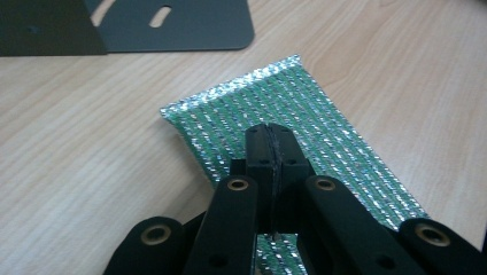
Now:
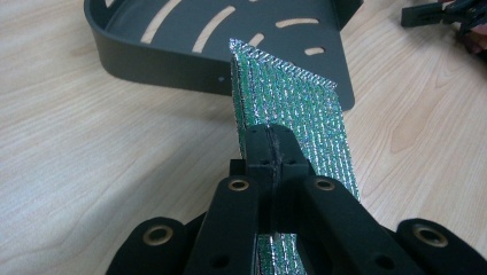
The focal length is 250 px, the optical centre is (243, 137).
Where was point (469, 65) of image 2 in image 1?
out of view
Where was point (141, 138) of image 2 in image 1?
out of view
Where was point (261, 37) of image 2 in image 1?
out of view
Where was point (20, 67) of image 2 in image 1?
out of view
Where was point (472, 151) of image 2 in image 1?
[439, 73]
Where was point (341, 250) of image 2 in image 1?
on the gripper
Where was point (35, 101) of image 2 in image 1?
out of view
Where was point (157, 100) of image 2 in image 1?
out of view
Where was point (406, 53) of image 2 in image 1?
out of view
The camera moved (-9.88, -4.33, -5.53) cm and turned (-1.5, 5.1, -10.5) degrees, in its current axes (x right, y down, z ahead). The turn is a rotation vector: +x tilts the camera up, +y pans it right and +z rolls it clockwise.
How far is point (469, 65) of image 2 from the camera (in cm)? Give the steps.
Same point in image 1: out of view, so can't triangulate
Estimated depth ≈ 32.3 cm
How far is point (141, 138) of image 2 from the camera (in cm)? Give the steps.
Same point in image 1: out of view, so can't triangulate
Estimated depth ≈ 16.9 cm
